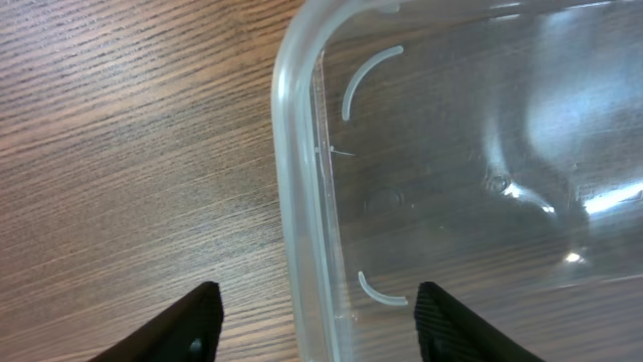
Straight-line range from the fingertips to the container at (458,104): 11.0 cm.
